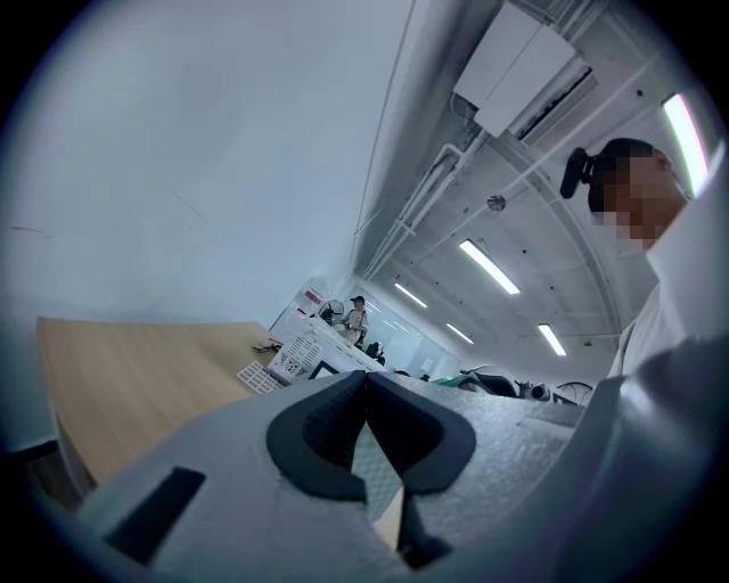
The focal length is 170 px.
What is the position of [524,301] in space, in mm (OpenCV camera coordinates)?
(3601, 302, 3032)

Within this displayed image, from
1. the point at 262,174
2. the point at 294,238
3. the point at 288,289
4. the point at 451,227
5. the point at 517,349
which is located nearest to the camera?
the point at 262,174

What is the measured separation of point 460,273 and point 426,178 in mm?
3069

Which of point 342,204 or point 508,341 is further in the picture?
point 508,341

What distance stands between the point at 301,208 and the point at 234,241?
418mm

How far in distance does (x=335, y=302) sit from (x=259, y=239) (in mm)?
4071

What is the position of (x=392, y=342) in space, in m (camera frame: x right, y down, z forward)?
(0.871, 1.669, 5.090)

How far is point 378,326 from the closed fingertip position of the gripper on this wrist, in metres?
5.154

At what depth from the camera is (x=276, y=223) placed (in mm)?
769

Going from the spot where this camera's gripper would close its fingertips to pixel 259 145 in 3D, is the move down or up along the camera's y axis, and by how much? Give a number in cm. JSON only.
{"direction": "up", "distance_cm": 49.9}

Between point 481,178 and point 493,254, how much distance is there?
1559mm

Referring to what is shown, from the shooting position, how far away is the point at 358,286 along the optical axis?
5255 mm

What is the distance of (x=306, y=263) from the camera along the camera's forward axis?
4.976ft

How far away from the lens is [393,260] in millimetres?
5915

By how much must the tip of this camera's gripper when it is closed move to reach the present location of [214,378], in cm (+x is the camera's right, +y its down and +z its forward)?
(-40.6, 19.0, 23.2)

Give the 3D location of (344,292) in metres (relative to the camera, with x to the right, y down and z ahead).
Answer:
(-0.584, 0.129, 5.161)

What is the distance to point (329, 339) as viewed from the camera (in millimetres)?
601

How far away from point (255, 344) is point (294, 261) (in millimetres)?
726

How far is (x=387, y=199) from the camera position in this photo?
259.6cm

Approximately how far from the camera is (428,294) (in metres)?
5.551

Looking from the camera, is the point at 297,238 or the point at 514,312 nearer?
the point at 297,238

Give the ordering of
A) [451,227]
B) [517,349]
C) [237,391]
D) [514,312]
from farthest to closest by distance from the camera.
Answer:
[517,349], [514,312], [451,227], [237,391]

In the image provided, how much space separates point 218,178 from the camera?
357 millimetres

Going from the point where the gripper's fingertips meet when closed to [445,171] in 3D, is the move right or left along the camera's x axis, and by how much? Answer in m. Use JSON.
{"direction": "right", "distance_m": 0.843}

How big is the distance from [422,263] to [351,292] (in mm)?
2246

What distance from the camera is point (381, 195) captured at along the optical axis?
6.983 feet
